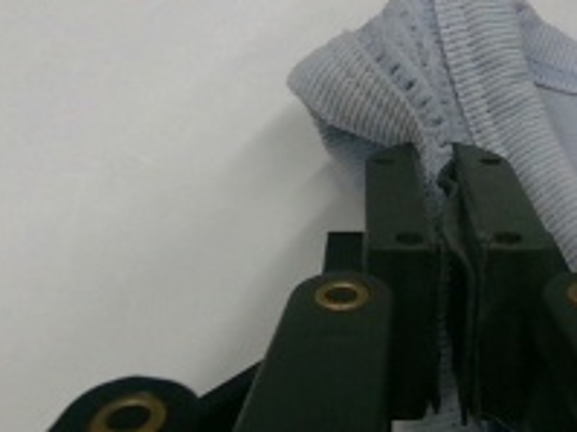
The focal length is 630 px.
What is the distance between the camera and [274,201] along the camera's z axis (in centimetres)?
12.8

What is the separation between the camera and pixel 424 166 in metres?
0.098

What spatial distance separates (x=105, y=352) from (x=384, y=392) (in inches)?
2.94

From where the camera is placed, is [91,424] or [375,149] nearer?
[91,424]

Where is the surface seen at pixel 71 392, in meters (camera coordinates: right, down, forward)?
(-0.038, 0.032, 0.119)

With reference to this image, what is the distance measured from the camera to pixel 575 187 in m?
0.092

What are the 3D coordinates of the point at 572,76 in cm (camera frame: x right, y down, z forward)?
(5.3, -2.6, 11.0)

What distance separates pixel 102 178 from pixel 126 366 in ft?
0.135

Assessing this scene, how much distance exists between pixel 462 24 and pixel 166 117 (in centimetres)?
6.9

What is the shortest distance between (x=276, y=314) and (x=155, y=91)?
0.198ft

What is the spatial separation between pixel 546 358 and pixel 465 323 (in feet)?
0.053

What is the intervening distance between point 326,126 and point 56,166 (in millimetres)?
62

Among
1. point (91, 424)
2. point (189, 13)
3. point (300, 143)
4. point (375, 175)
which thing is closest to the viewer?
point (91, 424)

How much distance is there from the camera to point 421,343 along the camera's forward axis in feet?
0.263

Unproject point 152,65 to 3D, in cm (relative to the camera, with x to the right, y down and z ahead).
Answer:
(-3.0, -3.4, 15.0)

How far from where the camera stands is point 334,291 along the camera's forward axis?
0.244ft

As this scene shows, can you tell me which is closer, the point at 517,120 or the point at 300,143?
the point at 517,120

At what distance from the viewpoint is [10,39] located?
16.1cm

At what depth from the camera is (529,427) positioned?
0.242 feet

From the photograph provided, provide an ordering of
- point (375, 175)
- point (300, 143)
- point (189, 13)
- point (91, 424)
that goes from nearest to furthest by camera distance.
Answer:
point (91, 424)
point (375, 175)
point (300, 143)
point (189, 13)

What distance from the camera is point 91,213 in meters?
0.135

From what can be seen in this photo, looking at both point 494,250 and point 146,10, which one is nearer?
point 494,250

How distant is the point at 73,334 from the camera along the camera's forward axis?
0.124m
